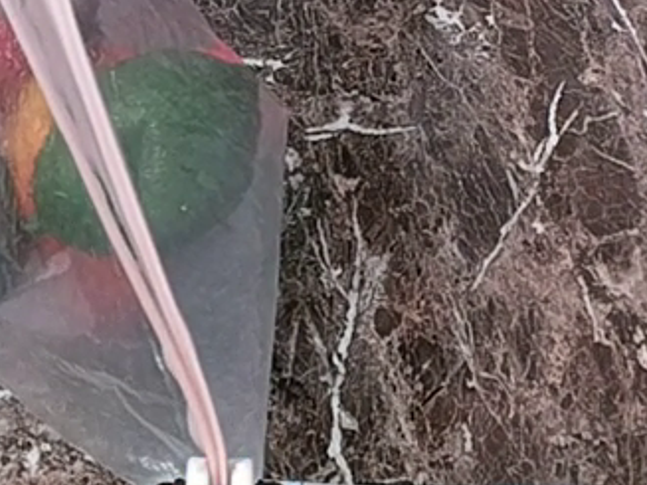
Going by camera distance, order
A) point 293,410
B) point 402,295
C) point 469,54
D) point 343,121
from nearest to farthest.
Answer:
1. point 293,410
2. point 402,295
3. point 343,121
4. point 469,54

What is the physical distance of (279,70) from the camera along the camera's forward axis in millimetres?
419

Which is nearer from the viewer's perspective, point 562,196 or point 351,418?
point 351,418

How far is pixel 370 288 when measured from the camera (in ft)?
1.259

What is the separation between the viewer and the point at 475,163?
0.420 metres

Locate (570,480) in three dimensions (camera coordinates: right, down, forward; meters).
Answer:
(0.146, 0.139, 0.365)

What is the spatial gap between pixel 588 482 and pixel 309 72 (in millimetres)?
305

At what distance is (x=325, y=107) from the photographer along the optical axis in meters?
0.416

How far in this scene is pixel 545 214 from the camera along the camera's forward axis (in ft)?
1.366

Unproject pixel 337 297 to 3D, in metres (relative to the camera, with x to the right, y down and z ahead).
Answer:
(0.008, 0.031, 0.379)

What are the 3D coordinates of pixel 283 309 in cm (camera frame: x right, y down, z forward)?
(-2.1, 3.7, 37.1)

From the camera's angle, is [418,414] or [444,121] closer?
[418,414]

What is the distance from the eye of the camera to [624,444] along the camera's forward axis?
0.377m

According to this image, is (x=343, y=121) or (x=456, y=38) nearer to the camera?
(x=343, y=121)

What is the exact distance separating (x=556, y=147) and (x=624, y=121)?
0.066 meters

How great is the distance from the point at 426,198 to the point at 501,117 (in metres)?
0.083

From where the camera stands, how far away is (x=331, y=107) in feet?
1.368

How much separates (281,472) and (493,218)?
0.194 m

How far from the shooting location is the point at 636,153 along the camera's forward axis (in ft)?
1.455

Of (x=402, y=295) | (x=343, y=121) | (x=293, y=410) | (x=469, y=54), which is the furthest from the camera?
(x=469, y=54)

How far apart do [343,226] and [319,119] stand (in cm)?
7.0

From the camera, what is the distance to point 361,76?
42.8 centimetres

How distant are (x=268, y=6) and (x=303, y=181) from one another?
0.129m
